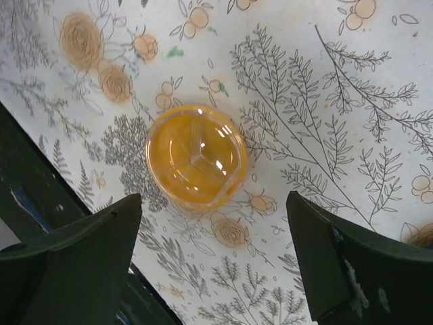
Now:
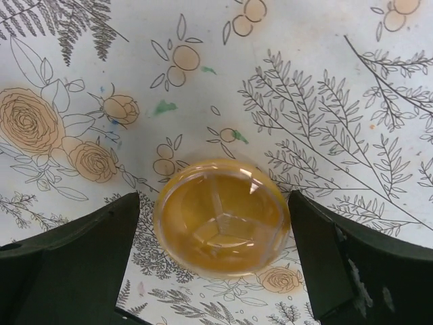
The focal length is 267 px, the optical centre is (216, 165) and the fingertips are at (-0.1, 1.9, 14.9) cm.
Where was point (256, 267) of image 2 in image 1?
[210, 204]
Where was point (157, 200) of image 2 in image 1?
[151, 127]
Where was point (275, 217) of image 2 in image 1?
[235, 165]
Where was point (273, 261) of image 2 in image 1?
[226, 209]
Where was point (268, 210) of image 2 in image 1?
[231, 159]
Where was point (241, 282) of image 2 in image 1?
[197, 225]
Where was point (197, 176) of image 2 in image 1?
[185, 115]
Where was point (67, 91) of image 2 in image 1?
[113, 24]
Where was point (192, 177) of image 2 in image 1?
[181, 115]
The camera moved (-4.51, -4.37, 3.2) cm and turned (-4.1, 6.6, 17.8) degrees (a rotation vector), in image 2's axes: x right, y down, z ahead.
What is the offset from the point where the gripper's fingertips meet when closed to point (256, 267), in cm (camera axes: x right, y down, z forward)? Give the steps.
In image 1: (210, 204)
Lens distortion: small
Corrected for the turn = (210, 204) rotated by (4.1, -6.6, -17.8) degrees = (189, 190)
Parallax in y = 190 - 267 = -77 px
Pixels from centre = 190 - 165 = 25 px
Depth = (focal length · move down - pixels from centre · move ahead) / parallax = (267 · (-4.37) - 25 · 3.2) / (-77) = (-1166.79 - 80) / (-77) = -1246.79 / (-77) = 16.2 cm
Right of the camera = (x - centre x) · depth / focal length = (256 - 216) · 16.2 / 267 = 2.4 cm
Down from the camera = (y - centre y) · depth / focal length = (267 - 165) · 16.2 / 267 = 6.2 cm
Offset = (right, down, depth) - fingertips = (2.4, 6.2, 16.2) - (-0.1, 1.9, 14.9) = (2.5, 4.3, 1.3) cm
Between the fingers? no
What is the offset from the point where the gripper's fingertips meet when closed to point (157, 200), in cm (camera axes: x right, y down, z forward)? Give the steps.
In image 1: (151, 127)
Lens distortion: small
Corrected for the turn = (151, 127) rotated by (4.1, -6.6, -17.8) degrees = (105, 134)
Parallax in y = 134 - 200 = -66 px
Pixels from centre = 134 - 165 = -31 px
Depth = (focal length · move down - pixels from centre · move ahead) / parallax = (267 · (-4.37) - (-31) · 3.2) / (-66) = (-1166.79 - (-99.2)) / (-66) = -1067.59 / (-66) = 16.2 cm
Right of the camera = (x - centre x) · depth / focal length = (157 - 216) · 16.2 / 267 = -3.6 cm
Down from the camera = (y - centre y) · depth / focal length = (200 - 165) · 16.2 / 267 = 2.1 cm
Offset = (right, down, depth) - fingertips = (-3.6, 2.1, 16.2) - (-0.1, 1.9, 14.9) = (-3.5, 0.2, 1.3) cm
Between the fingers? maybe
